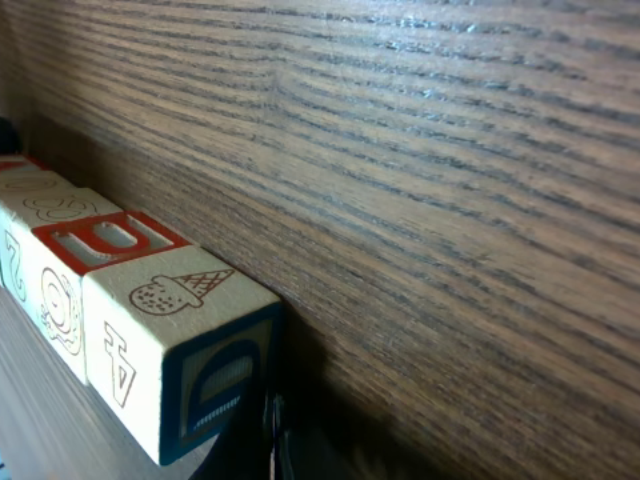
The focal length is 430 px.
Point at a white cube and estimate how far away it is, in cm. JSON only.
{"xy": [182, 319], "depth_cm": 7.9}
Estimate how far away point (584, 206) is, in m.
0.052
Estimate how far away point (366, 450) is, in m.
0.085
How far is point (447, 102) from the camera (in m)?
0.061
